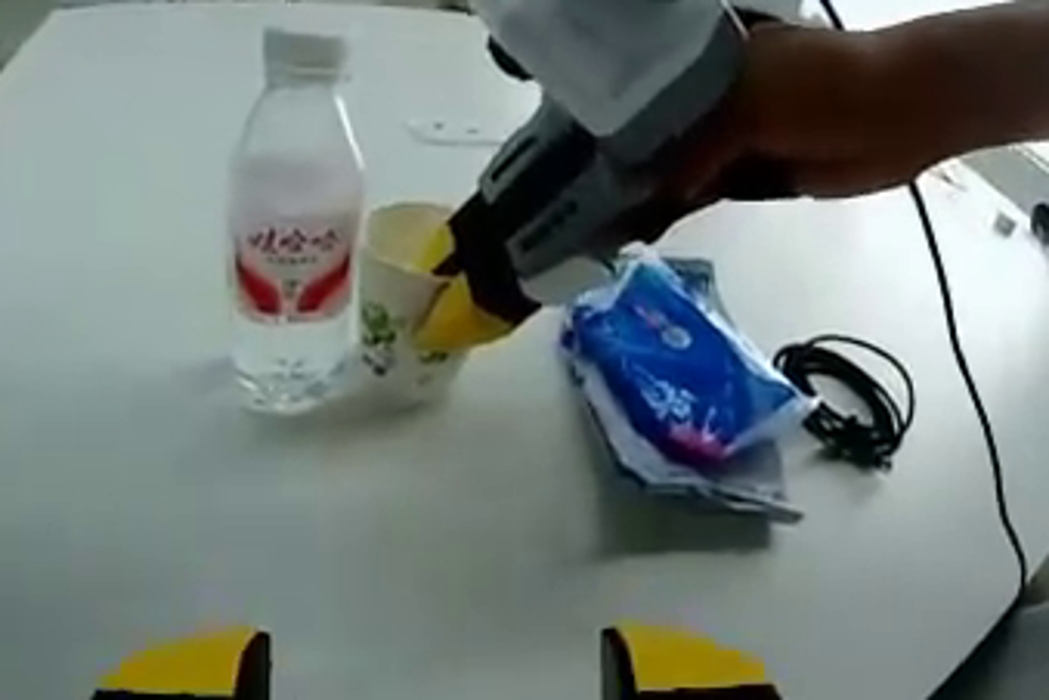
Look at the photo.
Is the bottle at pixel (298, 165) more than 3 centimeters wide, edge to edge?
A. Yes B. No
A
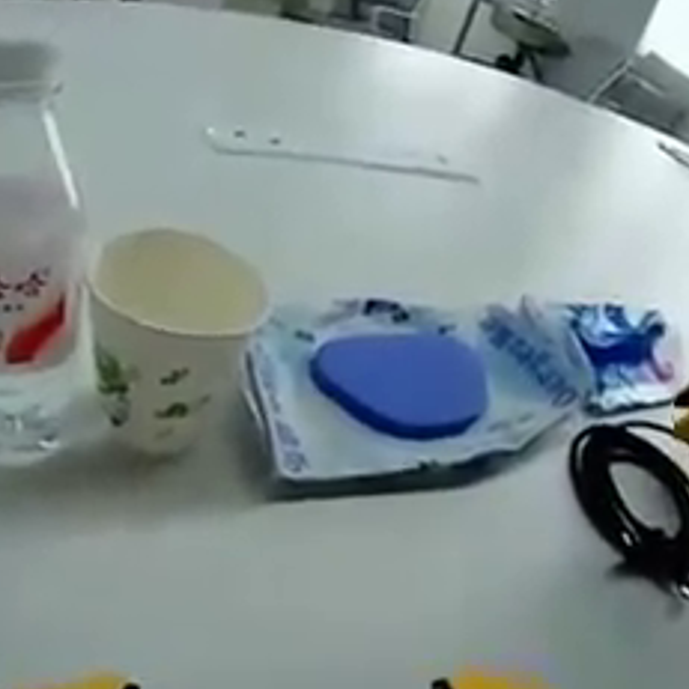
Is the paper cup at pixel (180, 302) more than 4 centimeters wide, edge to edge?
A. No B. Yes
B
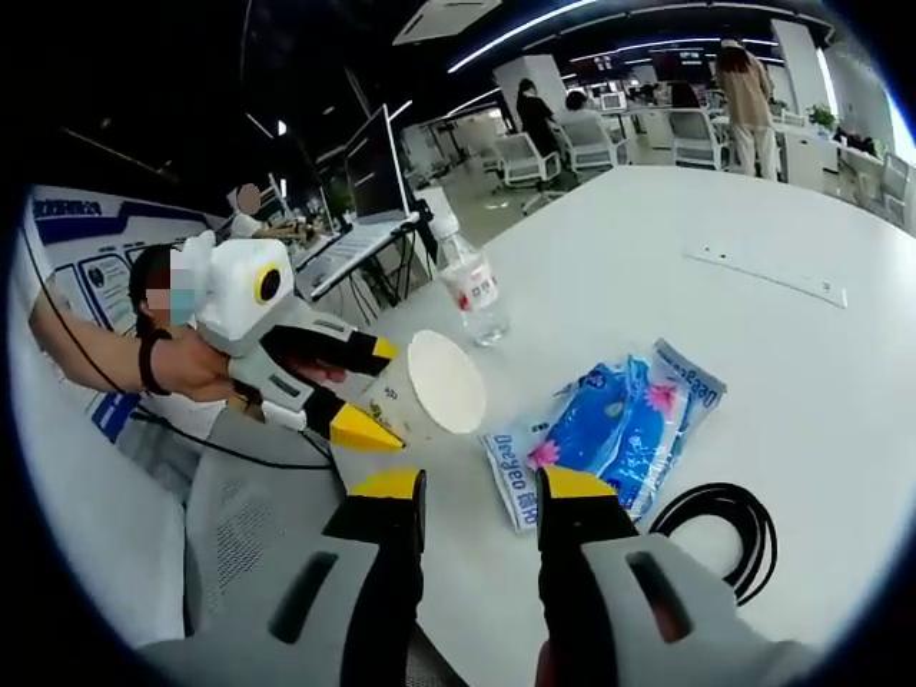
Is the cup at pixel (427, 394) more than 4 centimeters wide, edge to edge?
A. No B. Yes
B
